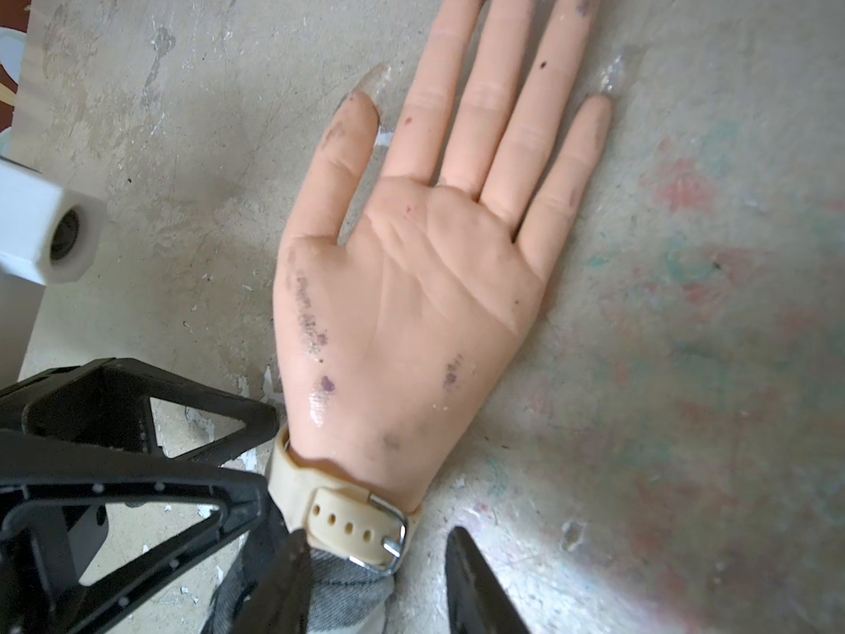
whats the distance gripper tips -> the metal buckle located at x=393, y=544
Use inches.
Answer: 0.9 inches
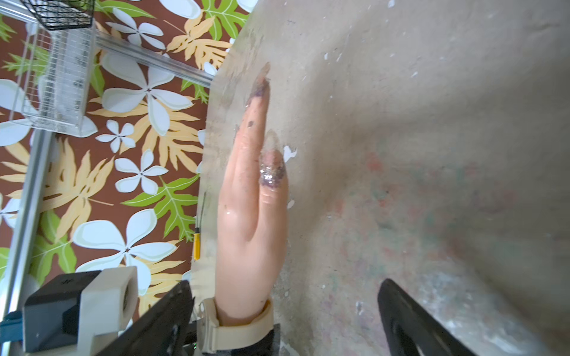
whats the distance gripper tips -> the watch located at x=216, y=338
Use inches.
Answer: 3.3 inches
